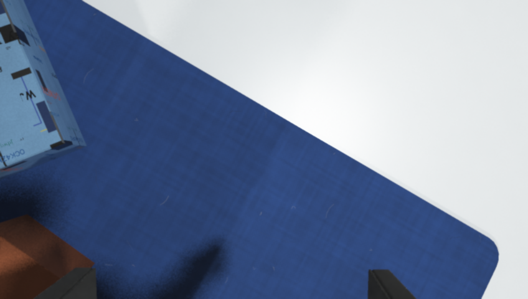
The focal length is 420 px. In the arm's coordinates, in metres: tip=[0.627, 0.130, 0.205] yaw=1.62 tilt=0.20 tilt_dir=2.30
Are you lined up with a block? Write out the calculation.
Block: at (33, 258)
Going straight down, the gripper lands at: (214, 229)
Error right in the image ≈ -0.092 m
Error up in the image ≈ -0.005 m
Image right, in the arm's axes = (cos(yaw), sin(yaw)) = (cos(1.62), sin(1.62)) = (-0.049, 0.999)
Image up, in the arm's axes = (-sin(yaw), cos(yaw)) = (-0.999, -0.049)
Move = error right · image right + error up · image up = -0.092 · (-0.049, 0.999) + (-0.005) · (-0.999, -0.049) = (0.010, -0.092) m
Target = tip + move = (0.627, 0.130) + (0.010, -0.092) = (0.637, 0.038) m
Length of the move = √(0.010² + (-0.092)²) = 0.093 m
Lined up (within 0.02 m)? 0.093 ≥ 0.02, so no
